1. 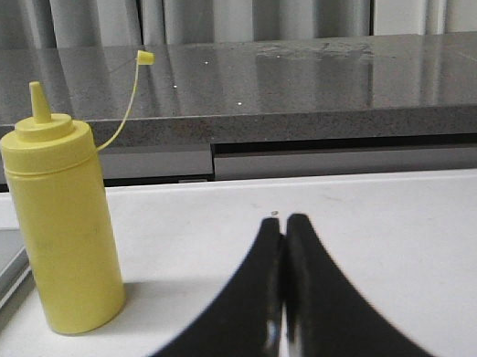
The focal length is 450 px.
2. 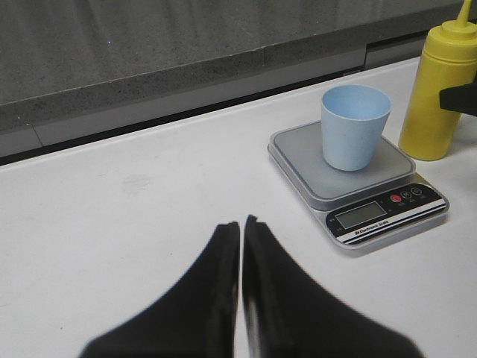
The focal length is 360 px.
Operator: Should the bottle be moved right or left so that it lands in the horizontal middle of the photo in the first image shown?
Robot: Right.
